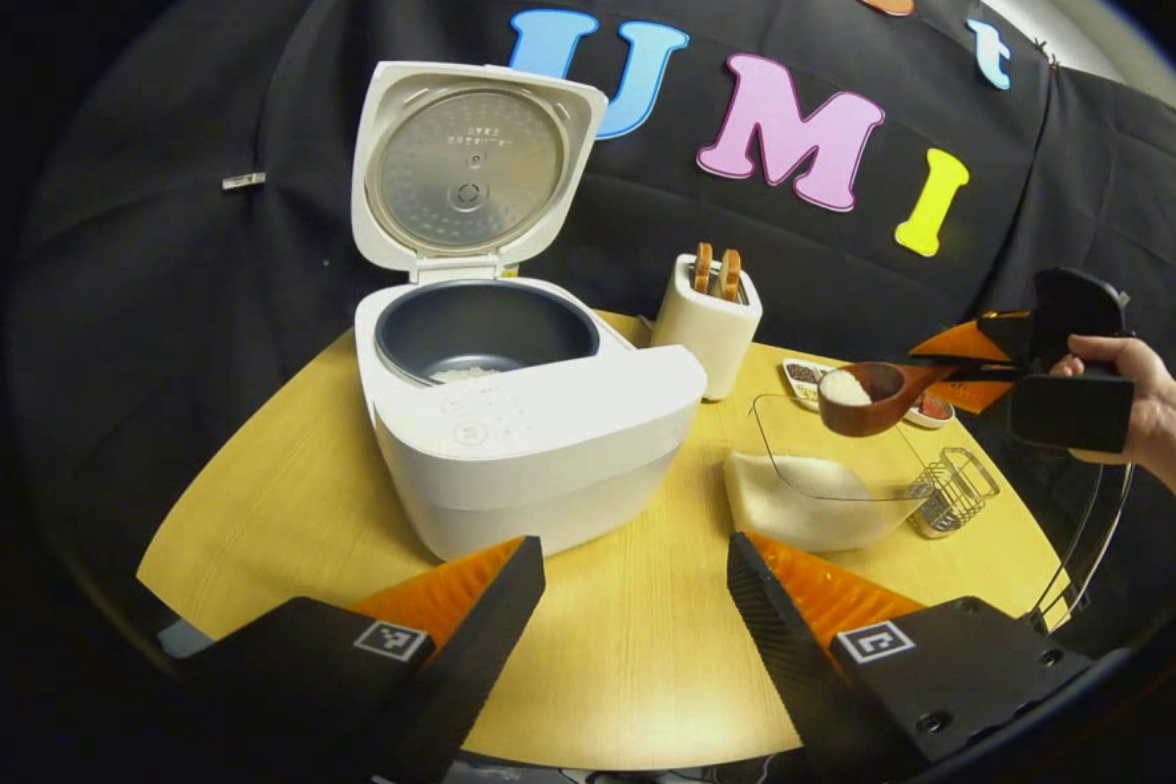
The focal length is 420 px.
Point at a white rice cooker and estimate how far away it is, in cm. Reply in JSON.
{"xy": [532, 416], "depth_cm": 22.3}
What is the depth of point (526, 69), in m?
0.59
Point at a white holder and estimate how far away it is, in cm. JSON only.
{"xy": [703, 323], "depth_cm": 53.2}
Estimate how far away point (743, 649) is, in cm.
26.1
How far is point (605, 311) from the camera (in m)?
0.84
